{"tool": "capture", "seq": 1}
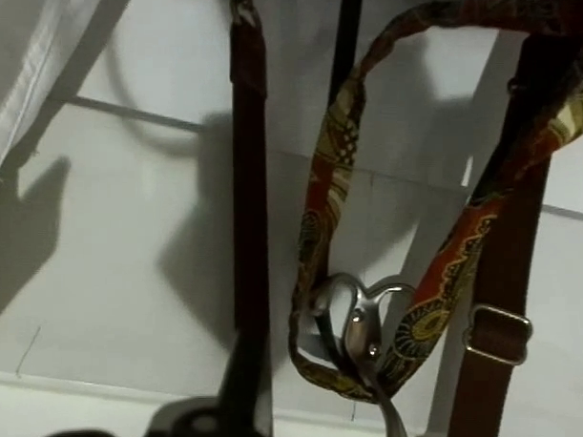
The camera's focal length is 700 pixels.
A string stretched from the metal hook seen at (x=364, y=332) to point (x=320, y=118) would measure 123 millimeters.
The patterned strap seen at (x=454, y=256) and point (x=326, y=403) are 96 millimeters apart.
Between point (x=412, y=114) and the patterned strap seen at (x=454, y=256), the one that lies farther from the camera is point (x=412, y=114).
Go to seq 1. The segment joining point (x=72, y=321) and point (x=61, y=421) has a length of 45 millimeters.
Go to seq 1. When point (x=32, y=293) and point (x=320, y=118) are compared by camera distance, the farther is point (x=320, y=118).
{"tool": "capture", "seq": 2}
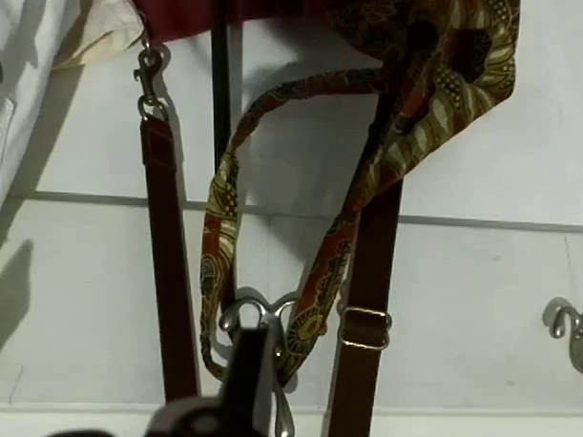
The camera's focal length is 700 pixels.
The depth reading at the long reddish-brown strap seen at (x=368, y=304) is 438 millimeters.
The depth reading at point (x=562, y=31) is 622 millimeters.
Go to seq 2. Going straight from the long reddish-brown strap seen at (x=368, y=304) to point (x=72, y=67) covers 277 millimeters.
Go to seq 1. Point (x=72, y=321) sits 327 millimeters from the camera.
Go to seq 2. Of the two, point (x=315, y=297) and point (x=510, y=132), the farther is point (x=510, y=132).
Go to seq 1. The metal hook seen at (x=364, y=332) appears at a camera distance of 349 millimeters.
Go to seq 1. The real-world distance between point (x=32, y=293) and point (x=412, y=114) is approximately 229 millimeters.
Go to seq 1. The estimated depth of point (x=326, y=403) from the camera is 341 millimeters.
